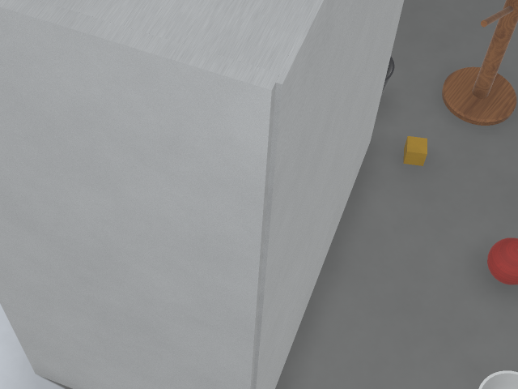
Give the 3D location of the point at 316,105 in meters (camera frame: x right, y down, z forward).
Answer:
(0.040, -0.062, 0.559)

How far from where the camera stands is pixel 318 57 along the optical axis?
19.82 inches

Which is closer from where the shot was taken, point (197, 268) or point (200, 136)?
point (200, 136)

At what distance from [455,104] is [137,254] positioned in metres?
0.755

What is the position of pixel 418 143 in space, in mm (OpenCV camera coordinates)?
(234, -75, 1172)

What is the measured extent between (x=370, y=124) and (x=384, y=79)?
6.3 cm

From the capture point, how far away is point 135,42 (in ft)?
1.420

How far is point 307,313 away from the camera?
1041mm

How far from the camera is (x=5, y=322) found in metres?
1.018

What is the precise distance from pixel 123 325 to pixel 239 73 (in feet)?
1.293

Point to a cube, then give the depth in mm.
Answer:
(415, 151), 1163 mm

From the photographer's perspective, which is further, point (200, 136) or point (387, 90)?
point (387, 90)

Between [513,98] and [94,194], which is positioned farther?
[513,98]

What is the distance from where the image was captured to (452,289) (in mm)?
1068

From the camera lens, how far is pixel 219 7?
0.451 m

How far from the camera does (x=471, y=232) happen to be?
1.121m

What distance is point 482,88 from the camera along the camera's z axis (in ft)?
4.032

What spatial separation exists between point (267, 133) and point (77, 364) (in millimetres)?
539
